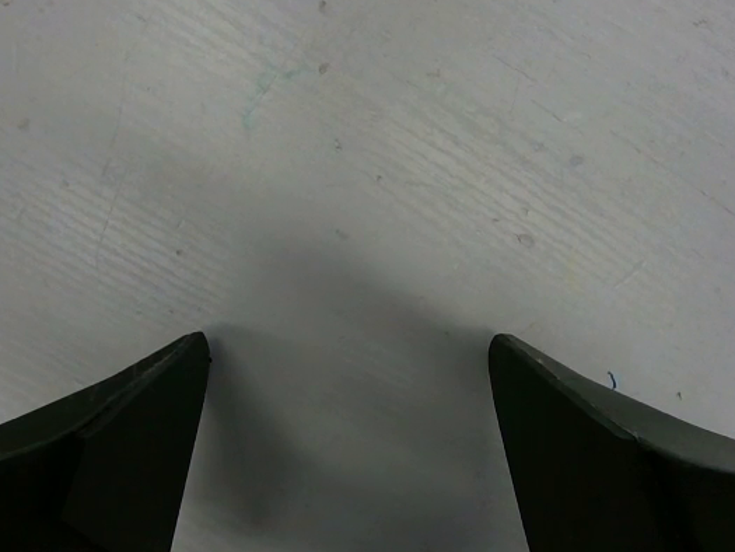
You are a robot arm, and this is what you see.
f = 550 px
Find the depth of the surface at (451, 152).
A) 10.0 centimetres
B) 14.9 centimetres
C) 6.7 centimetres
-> B
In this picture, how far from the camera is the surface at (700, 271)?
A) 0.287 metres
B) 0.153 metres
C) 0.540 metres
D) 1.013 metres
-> B
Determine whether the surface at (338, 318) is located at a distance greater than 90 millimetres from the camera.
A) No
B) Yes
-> B
